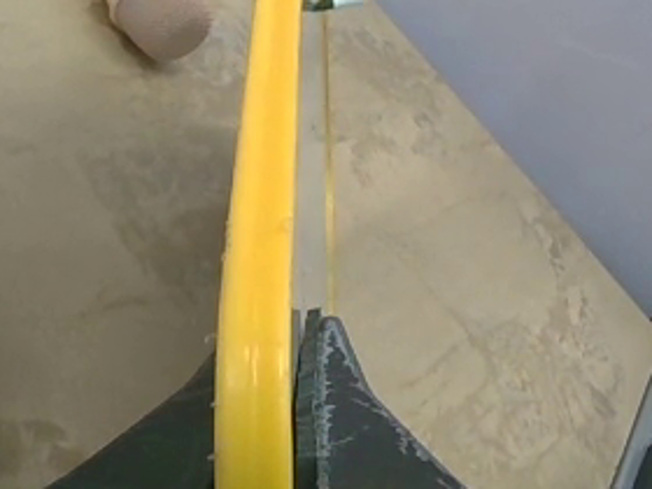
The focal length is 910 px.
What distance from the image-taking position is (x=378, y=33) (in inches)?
27.02

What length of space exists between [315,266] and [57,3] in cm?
18.5

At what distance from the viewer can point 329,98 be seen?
0.567m

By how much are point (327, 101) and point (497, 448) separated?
23.0 centimetres

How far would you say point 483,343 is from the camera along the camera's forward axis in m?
0.521

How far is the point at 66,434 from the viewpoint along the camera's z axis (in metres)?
0.315

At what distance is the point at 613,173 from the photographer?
71.6 cm

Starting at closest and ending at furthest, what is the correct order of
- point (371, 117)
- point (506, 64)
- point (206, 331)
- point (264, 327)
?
point (264, 327) → point (206, 331) → point (371, 117) → point (506, 64)

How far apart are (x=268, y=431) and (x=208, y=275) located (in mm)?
330

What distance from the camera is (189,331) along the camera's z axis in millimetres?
379

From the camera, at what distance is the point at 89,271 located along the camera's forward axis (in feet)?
1.194

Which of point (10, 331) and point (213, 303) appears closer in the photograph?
point (10, 331)

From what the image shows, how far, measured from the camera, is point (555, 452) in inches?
19.84

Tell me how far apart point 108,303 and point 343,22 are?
36.3cm

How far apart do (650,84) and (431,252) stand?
0.266m

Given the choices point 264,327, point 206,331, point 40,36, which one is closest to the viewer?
point 264,327

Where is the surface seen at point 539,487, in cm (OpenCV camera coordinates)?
(11.0, 12.5, 47.5)

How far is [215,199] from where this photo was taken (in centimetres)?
44.3

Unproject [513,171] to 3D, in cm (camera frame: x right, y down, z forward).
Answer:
(14.4, -5.7, 69.6)

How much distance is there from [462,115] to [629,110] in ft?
0.432

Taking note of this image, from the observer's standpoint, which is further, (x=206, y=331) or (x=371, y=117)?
(x=371, y=117)

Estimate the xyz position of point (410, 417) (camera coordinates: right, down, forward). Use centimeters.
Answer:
(4.1, 8.3, 44.1)

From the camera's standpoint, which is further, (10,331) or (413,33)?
(413,33)
